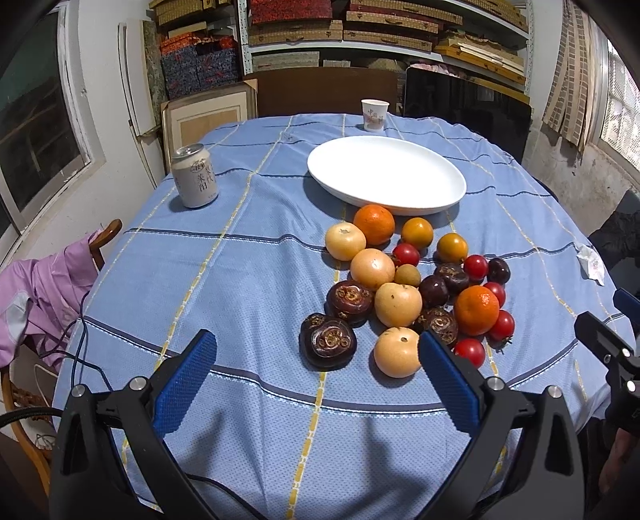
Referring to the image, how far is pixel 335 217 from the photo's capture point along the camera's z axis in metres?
0.317

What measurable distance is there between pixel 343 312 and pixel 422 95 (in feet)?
4.746

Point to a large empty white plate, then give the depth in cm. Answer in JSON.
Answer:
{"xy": [386, 176], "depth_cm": 38.2}

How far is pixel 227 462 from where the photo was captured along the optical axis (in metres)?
0.125

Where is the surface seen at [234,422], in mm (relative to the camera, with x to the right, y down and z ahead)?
(-61, 117, 148)

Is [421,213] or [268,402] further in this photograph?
[421,213]

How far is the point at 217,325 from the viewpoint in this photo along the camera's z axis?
21.0 centimetres

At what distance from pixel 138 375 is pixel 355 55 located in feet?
5.453

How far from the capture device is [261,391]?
0.167 metres

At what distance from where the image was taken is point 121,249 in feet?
0.926

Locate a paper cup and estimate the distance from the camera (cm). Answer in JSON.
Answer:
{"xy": [375, 115], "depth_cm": 53.3}

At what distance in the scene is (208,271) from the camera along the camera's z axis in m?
0.257

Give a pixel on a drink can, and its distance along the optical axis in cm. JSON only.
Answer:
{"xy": [195, 176], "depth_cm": 31.0}

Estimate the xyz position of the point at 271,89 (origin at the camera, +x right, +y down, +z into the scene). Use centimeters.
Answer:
(-25.8, -100.8, 114.9)

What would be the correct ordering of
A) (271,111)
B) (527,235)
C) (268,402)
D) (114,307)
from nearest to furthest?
(268,402) → (114,307) → (527,235) → (271,111)

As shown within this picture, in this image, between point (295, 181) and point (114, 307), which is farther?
point (295, 181)

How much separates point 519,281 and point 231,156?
21.99 inches

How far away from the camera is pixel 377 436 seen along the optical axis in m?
0.142

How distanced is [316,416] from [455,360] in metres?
0.121

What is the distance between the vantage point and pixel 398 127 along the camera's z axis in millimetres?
611
